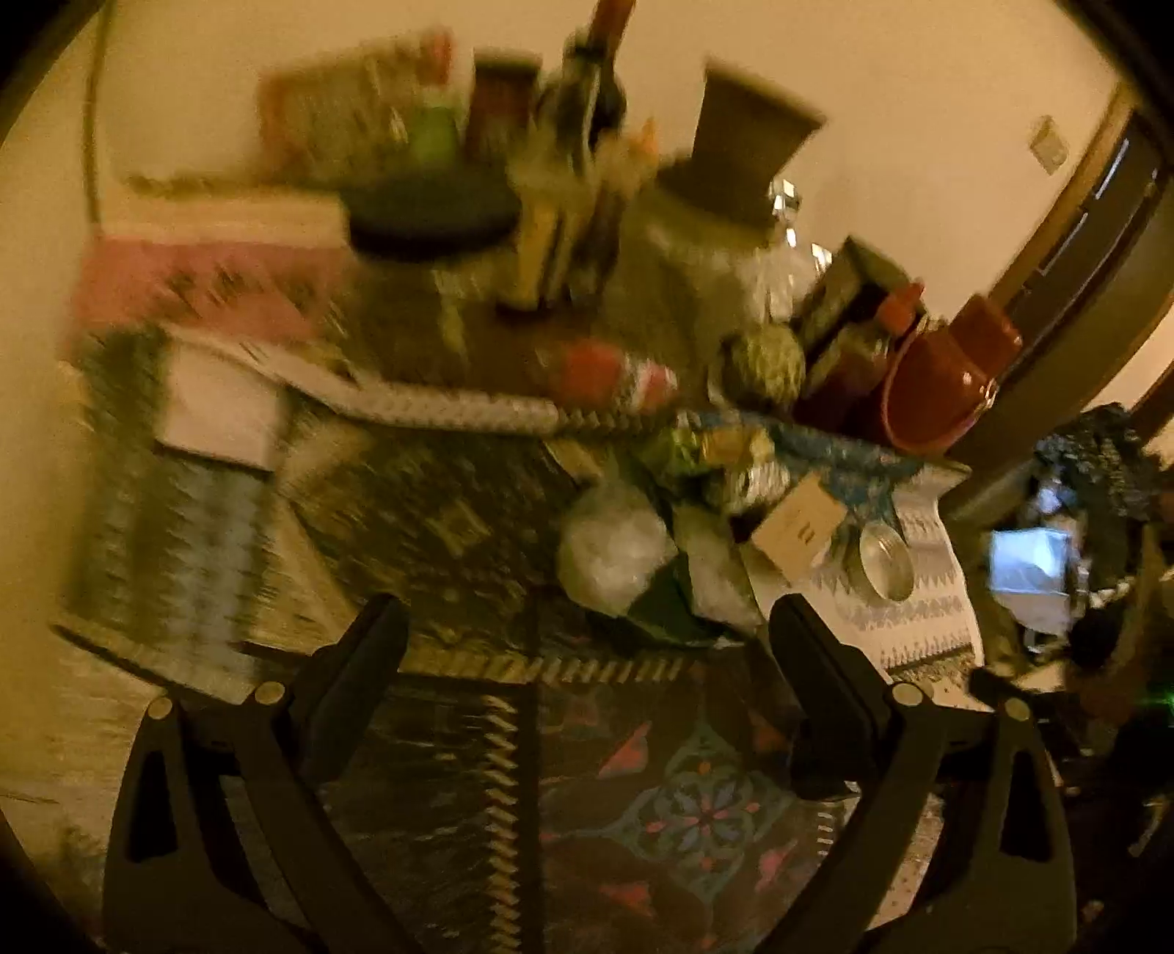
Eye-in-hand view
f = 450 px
Prompt: Would you mind estimating how wide the plastic bag near x=613, y=548 is, in cm? Leave out the unit.
Response: 5.1

Prompt: Compute the depth of the plastic bag near x=613, y=548 in camera coordinates. In cm, please. Leave out the unit.
Response: 19.6

